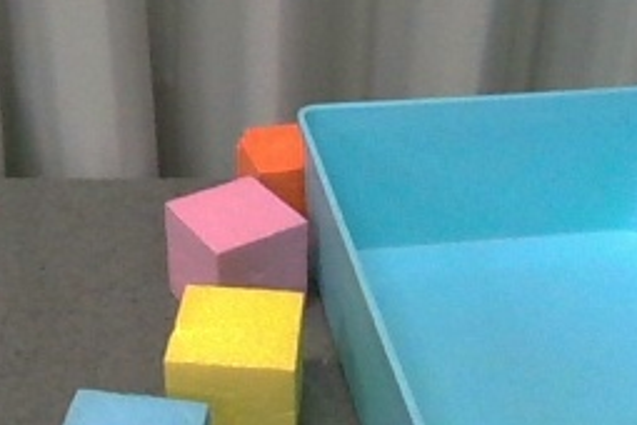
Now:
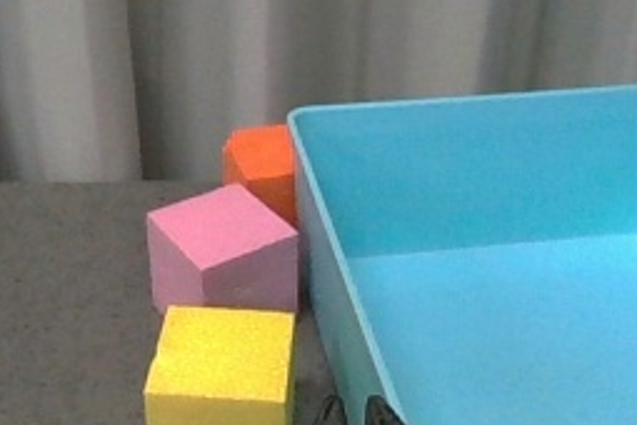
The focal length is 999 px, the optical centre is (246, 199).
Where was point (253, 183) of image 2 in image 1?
[265, 177]
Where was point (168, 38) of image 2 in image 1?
[185, 43]
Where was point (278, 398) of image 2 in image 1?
[288, 367]
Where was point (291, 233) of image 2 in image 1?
[301, 222]
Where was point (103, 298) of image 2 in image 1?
[123, 284]
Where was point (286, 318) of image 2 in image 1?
[296, 297]
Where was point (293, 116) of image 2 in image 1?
[303, 114]
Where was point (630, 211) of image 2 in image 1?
[623, 208]
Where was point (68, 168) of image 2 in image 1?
[89, 165]
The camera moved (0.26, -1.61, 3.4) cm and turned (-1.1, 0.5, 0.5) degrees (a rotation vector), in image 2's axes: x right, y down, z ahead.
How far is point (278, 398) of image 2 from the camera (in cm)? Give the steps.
In image 1: (288, 367)
Lens distortion: small
Without the rotation = (288, 367) rotated by (1.1, -0.5, -0.5) degrees = (281, 347)
Parallax in y = 347 − 398 = -51 px
Pixels from centre = 347 − 199 = 148 px
Depth = (focal length × move down − pixels from centre × move ahead) ÷ parallax = (999 × (-1.61) − 148 × 3.4) ÷ (-51) = (-1608.39 − 503.2) ÷ (-51) = -2111.59 ÷ (-51) = 41.4 cm
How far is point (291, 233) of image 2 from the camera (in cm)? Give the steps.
In image 1: (301, 222)
Lens distortion: small
Without the rotation = (301, 222) rotated by (1.1, -0.5, -0.5) degrees = (292, 202)
Parallax in y = 202 − 233 = -31 px
Pixels from centre = 202 − 199 = 3 px
Depth = (focal length × move down − pixels from centre × move ahead) ÷ parallax = (999 × (-1.61) − 3 × 3.4) ÷ (-31) = (-1608.39 − 10.2) ÷ (-31) = -1618.59 ÷ (-31) = 52.2 cm
